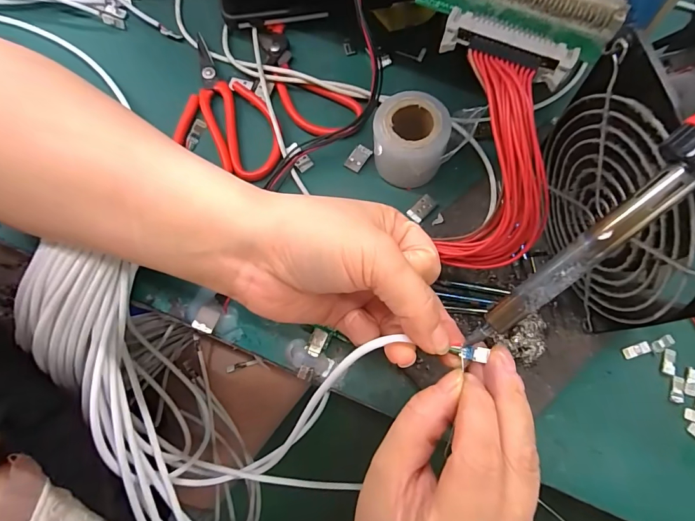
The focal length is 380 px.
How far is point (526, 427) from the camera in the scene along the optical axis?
143 millimetres

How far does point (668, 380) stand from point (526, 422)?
14.8cm

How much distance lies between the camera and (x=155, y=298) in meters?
0.262

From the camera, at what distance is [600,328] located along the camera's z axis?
21.7cm

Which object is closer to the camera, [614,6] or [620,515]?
[614,6]

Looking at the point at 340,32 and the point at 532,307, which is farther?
the point at 340,32

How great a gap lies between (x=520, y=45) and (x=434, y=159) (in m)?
0.077

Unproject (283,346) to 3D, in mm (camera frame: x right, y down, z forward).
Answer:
(-40, 55, 244)

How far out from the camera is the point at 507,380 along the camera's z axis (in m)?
0.155

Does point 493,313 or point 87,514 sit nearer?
point 493,313

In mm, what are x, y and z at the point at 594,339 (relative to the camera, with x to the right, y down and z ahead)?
(154, 50, 229)

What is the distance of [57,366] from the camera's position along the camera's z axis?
0.249 meters

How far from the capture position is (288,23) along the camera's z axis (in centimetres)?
31.2

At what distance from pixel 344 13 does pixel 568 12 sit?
177 millimetres

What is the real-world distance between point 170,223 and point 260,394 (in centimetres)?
26.8

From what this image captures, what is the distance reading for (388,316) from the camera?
0.649ft

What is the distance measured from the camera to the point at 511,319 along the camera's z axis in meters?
0.155

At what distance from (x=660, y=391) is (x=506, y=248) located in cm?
14.6

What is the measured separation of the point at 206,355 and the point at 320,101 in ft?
0.892

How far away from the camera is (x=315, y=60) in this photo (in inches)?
12.28

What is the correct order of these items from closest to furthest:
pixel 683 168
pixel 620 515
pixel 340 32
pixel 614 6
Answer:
pixel 683 168
pixel 614 6
pixel 620 515
pixel 340 32

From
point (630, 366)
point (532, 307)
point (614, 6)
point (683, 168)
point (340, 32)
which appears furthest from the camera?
point (340, 32)

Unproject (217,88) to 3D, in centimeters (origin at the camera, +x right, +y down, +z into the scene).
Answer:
(-9.7, -12.9, 30.0)
